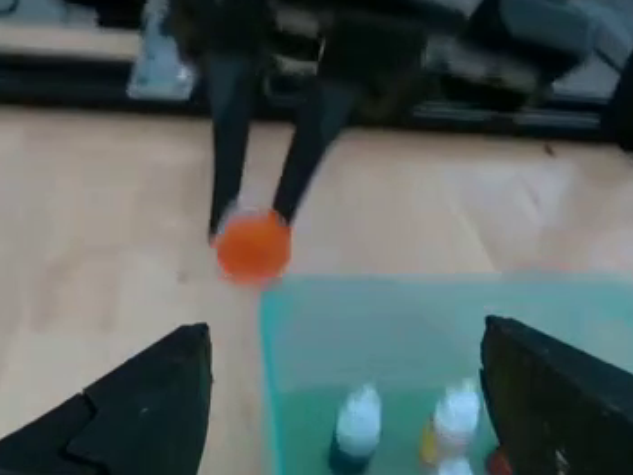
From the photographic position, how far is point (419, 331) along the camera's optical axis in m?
0.29

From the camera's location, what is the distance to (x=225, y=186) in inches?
7.01

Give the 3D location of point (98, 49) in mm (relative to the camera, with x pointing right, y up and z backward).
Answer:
(-205, 176, -533)

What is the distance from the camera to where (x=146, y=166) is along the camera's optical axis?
421 mm

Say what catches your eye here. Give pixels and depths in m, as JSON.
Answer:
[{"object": "orange bottle", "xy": [252, 245], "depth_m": 0.157}]

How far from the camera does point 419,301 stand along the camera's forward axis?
27.6 cm

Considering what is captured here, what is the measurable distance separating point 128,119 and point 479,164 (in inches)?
11.48

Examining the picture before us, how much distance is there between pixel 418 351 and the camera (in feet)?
0.97

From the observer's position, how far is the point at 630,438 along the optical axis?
6.7 centimetres

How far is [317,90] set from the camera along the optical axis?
0.592ft

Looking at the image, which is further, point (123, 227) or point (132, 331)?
point (123, 227)

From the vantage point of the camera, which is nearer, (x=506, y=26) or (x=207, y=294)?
(x=506, y=26)

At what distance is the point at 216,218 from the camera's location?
0.18 m

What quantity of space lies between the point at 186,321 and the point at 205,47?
0.577ft

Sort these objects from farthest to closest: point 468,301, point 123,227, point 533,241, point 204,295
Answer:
point 533,241, point 123,227, point 204,295, point 468,301

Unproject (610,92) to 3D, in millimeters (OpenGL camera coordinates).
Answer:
(277, 137, -561)

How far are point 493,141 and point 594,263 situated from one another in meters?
0.16
